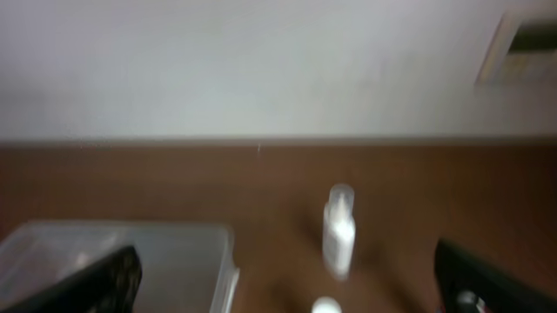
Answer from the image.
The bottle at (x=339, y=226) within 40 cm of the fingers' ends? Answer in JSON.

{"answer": true}

